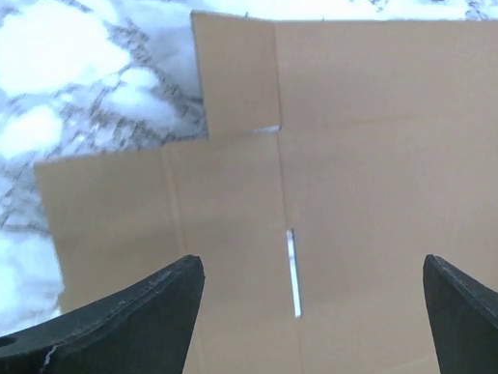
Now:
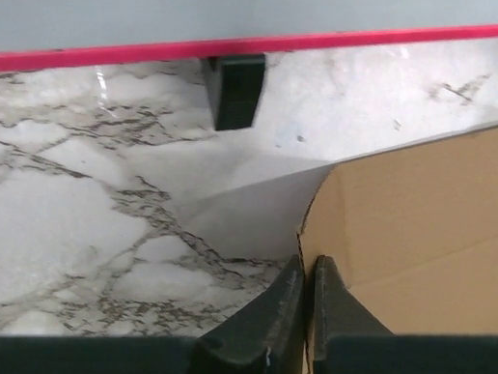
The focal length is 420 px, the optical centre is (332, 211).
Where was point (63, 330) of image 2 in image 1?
[62, 125]
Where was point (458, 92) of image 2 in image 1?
[373, 1]
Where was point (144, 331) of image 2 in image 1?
[122, 141]
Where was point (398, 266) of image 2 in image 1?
[326, 135]
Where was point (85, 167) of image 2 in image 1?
[91, 4]
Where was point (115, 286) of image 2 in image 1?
[103, 99]
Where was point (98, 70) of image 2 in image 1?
out of view
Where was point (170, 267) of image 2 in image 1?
[145, 93]
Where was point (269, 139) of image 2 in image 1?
[224, 9]
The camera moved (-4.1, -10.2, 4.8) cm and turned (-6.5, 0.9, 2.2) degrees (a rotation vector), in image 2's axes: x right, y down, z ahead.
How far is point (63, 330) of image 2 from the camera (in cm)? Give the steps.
Same point in image 1: (62, 125)
Lens distortion: small
Corrected for the turn = (62, 125) rotated by (6.5, -0.9, -2.2) degrees = (40, 84)
Shift in y = 84 - 330 = -246 px
Pixels from centre = 84 - 211 = -127 px
Depth = (focal length * move down - pixels from centre * move ahead) / shift = (420 * (-10.2) - (-127) * 4.8) / (-246) = (-4284 - (-609.6)) / (-246) = -3674.4 / (-246) = 14.9 cm
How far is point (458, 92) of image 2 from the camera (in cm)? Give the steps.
Same point in image 1: (373, 1)
Lens distortion: small
Corrected for the turn = (373, 1) rotated by (6.5, -0.9, -2.2) degrees = (359, -64)
Shift in y = -64 - 92 = -156 px
Pixels from centre = -64 - 211 = -275 px
Depth = (focal length * move down - pixels from centre * move ahead) / shift = (420 * (-10.2) - (-275) * 4.8) / (-156) = (-4284 - (-1320)) / (-156) = -2964 / (-156) = 19.0 cm
